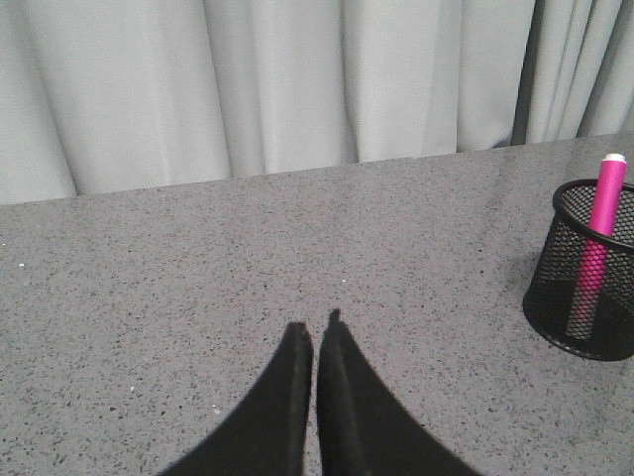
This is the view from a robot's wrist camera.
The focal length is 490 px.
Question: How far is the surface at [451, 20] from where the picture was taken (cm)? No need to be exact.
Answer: 52 centimeters.

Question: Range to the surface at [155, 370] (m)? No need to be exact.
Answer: 0.33 meters.

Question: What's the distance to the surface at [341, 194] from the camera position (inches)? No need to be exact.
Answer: 21 inches.

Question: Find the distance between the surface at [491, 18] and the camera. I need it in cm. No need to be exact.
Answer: 57 centimeters.

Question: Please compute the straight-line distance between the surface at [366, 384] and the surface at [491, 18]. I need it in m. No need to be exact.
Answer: 0.58 meters.

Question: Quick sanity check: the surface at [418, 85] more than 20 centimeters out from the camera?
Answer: Yes.

